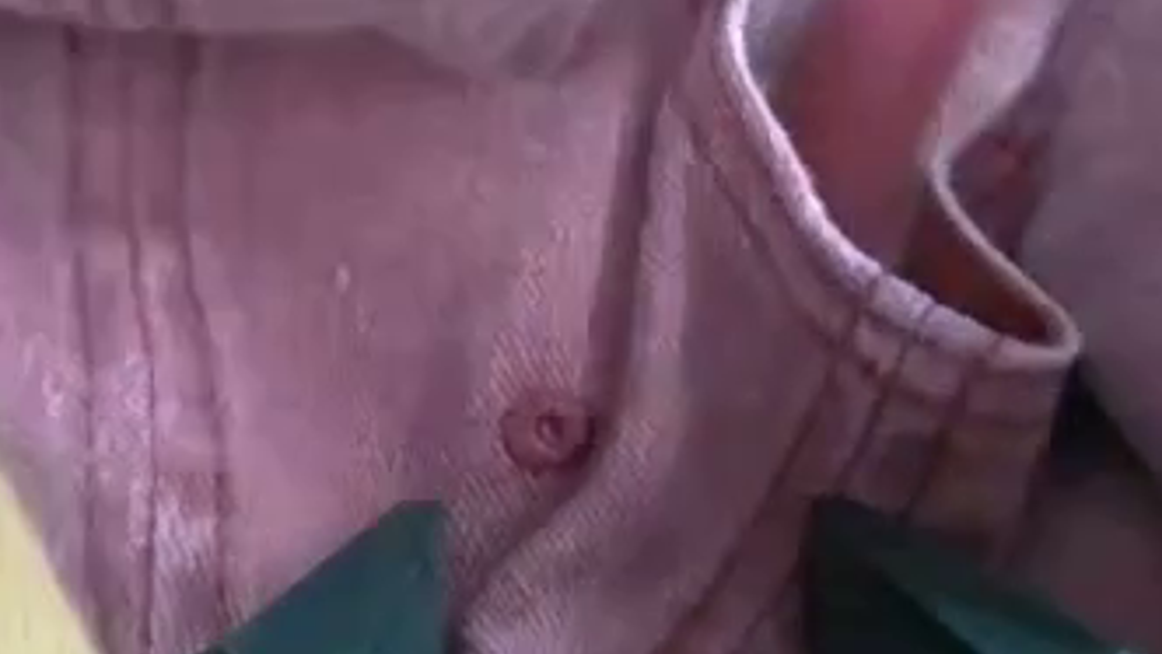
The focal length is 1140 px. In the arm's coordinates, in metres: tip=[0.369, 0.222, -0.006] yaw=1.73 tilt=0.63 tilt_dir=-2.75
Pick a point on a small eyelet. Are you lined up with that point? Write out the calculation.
Small eyelet: at (547, 435)
Spot straight below the gripper: (649, 569)
Error right in the image ≈ -0.009 m
Error up in the image ≈ 0.012 m
Image right, in the arm's axes = (cos(yaw), sin(yaw)) = (cos(1.73), sin(1.73)) = (-0.159, 0.987)
Image up, in the arm's axes = (-sin(yaw), cos(yaw)) = (-0.987, -0.159)
Move = error right * image right + error up * image up = -0.009 * (-0.159, 0.987) + 0.012 * (-0.987, -0.159) = (-0.010, -0.011) m
Goal = tip + move = (0.369, 0.222) + (-0.010, -0.011) = (0.359, 0.211) m
Distance to move = sqrt((-0.010)^2 + (-0.011)^2) = 0.015 m
Lined up (within 0.02 m)? 0.015 < 0.02, so yes
